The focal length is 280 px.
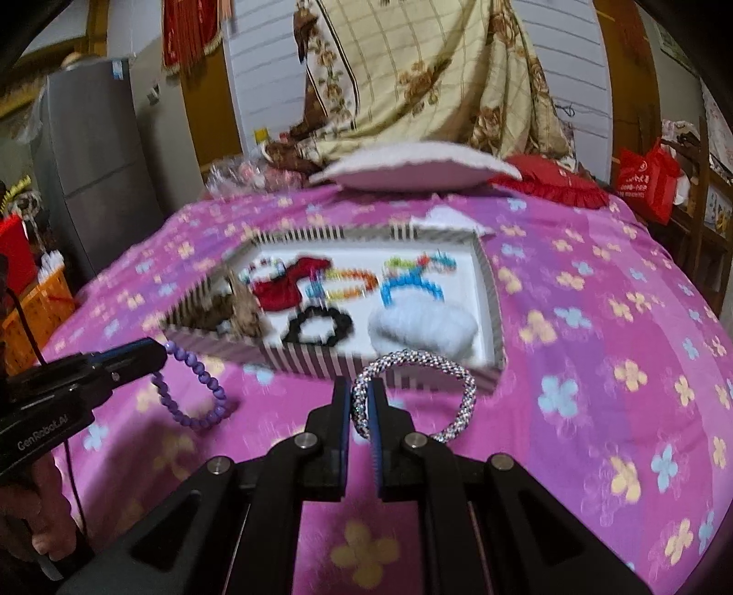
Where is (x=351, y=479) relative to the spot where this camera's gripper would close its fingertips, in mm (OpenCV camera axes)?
(-2, 68, 25)

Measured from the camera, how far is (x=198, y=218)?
2.370ft

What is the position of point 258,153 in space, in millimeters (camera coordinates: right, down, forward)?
(-378, -635, 937)

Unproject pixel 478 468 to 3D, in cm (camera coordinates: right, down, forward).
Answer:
(3.8, 4.7, 6.9)

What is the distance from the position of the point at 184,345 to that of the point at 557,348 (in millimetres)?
357

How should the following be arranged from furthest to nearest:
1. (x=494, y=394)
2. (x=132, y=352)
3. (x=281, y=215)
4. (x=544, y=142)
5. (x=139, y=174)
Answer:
1. (x=139, y=174)
2. (x=544, y=142)
3. (x=281, y=215)
4. (x=494, y=394)
5. (x=132, y=352)

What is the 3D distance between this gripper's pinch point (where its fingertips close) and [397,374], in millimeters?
69

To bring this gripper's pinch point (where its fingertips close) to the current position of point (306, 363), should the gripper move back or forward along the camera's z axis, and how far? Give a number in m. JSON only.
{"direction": "forward", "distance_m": 0.079}

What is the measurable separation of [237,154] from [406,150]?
109.2 cm

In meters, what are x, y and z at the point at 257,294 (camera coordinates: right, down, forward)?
(-0.111, -0.022, 0.310)

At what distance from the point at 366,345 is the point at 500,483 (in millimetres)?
190

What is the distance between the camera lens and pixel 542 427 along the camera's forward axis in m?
0.155

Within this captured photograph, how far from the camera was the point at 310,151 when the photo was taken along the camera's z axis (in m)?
0.873

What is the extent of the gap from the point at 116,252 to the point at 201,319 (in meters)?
1.303

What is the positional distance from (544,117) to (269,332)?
1092 mm

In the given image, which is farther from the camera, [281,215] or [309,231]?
[281,215]

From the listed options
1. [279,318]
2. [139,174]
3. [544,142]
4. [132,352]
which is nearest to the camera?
[132,352]

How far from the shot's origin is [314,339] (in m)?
0.248

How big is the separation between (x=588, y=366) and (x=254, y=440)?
0.286 meters

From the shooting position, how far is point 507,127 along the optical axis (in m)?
0.716

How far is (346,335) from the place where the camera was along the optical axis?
257mm

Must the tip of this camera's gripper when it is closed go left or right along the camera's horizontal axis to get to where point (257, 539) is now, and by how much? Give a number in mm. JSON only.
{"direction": "left", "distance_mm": 21}

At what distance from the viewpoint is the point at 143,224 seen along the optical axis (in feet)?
3.786

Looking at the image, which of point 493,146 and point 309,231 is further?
point 493,146

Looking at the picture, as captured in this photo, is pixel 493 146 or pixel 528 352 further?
pixel 493 146

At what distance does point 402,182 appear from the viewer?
540mm

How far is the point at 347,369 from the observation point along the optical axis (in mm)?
199
